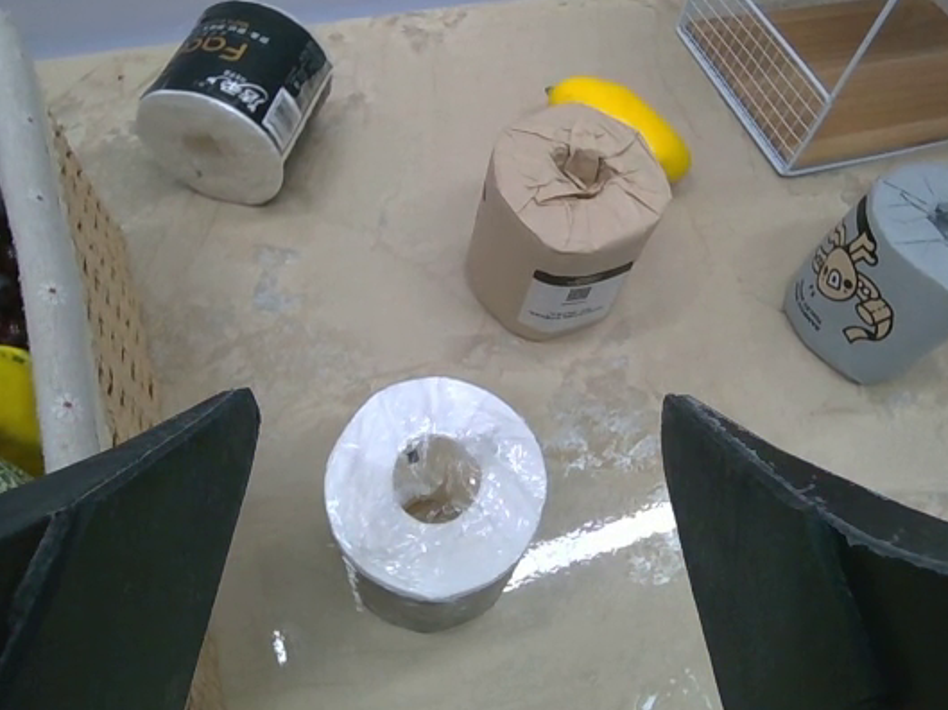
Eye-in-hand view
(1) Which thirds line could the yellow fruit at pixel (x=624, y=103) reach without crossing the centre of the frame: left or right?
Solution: right
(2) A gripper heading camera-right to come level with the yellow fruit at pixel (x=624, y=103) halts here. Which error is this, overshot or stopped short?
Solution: stopped short
